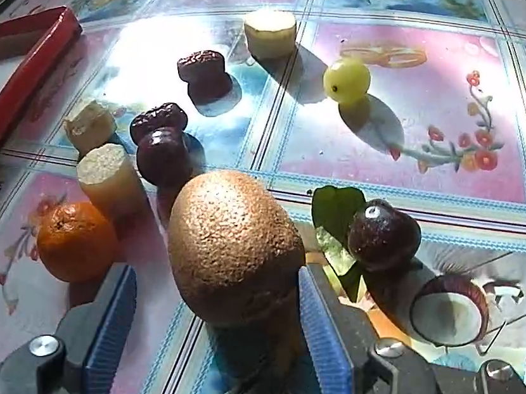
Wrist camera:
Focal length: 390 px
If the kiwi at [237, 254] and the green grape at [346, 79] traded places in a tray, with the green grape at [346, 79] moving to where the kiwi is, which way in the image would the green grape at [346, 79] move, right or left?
left
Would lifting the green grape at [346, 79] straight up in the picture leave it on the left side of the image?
no
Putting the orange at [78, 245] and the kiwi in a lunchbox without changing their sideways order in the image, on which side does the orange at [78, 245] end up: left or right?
left
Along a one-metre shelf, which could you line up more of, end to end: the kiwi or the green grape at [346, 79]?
the green grape
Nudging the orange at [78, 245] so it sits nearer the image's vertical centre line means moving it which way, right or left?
right
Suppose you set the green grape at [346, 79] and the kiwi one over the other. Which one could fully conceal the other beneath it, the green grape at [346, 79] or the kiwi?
the kiwi
